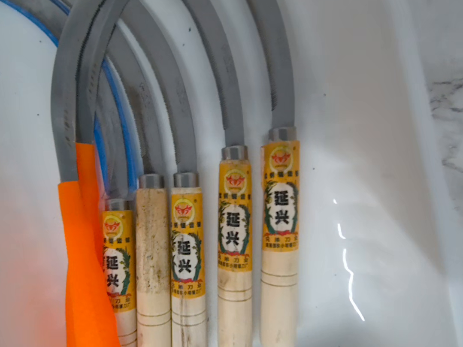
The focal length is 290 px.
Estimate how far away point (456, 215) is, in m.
0.192
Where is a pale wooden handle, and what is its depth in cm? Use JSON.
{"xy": [152, 197], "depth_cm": 18.5}
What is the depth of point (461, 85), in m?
0.182
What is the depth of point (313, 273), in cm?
19.9
